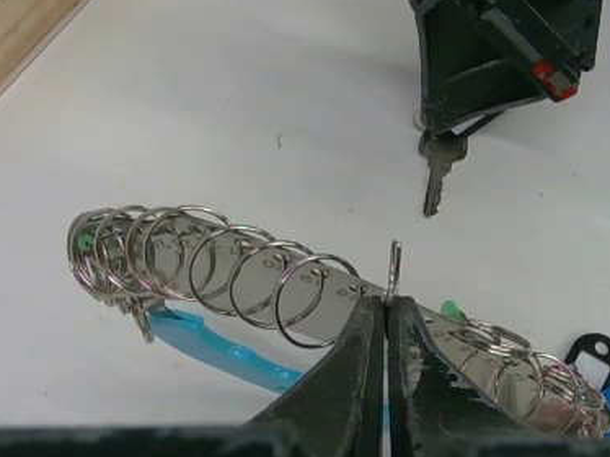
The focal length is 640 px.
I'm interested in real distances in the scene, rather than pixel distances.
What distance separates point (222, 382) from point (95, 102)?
0.602 feet

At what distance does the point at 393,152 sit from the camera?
1.056 feet

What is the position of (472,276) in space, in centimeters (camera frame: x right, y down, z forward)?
(7.6, 2.2, 28.3)

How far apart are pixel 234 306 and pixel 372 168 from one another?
0.549 feet

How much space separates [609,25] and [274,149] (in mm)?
199

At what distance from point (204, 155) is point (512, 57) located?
17.4 cm

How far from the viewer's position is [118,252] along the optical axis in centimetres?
18.0

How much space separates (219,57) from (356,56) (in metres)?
0.079

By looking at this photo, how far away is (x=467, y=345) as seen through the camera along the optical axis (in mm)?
158

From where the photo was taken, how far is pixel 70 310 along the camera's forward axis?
312 mm

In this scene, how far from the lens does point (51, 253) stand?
1.080 ft

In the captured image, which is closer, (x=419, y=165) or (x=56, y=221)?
(x=419, y=165)

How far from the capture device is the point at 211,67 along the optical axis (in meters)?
0.371

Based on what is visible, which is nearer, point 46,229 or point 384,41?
point 46,229

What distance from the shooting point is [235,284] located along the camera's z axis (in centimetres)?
16.8

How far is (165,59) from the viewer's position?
380mm

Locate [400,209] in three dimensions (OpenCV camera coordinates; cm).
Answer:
(4.6, -0.9, 30.6)

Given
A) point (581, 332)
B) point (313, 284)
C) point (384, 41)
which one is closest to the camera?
point (313, 284)

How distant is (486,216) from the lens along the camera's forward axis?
0.969 ft

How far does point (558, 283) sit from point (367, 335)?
18.9 cm

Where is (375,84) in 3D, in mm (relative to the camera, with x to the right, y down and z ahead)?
(39, -79, 345)

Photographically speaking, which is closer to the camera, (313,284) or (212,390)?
(313,284)

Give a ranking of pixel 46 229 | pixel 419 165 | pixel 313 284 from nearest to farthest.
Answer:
1. pixel 313 284
2. pixel 419 165
3. pixel 46 229
